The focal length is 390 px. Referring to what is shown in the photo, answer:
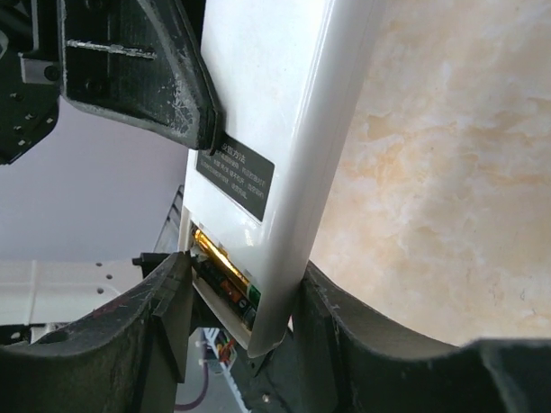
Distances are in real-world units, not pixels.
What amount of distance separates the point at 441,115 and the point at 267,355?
321 millimetres

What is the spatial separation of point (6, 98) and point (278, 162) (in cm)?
20.7

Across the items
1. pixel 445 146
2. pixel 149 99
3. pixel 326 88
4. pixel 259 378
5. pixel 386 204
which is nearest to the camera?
pixel 326 88

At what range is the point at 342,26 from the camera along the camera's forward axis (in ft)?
0.258

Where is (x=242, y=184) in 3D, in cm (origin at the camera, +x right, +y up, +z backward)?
(-0.9, 0.6, -10.8)

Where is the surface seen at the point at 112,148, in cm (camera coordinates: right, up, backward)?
(-28.5, 10.3, -66.4)

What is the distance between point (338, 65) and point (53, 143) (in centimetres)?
65.1

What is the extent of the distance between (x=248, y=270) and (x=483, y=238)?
0.257 meters

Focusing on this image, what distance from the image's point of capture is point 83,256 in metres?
0.720

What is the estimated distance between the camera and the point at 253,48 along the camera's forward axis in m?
0.095

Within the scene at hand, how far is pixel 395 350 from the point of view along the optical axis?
64 millimetres

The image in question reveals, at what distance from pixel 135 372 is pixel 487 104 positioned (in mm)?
343

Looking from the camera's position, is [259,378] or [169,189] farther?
[169,189]

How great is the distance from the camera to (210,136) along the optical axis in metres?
0.108

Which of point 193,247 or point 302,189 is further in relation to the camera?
point 193,247

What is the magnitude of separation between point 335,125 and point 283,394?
412mm

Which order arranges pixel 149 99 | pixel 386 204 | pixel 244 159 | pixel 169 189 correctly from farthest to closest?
pixel 169 189
pixel 386 204
pixel 149 99
pixel 244 159

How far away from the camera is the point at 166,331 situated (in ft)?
0.280

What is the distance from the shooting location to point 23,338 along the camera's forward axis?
387 millimetres

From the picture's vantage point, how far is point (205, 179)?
0.404 feet

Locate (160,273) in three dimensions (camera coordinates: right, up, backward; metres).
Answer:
(-0.035, -0.020, -0.115)

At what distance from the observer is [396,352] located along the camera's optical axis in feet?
0.203
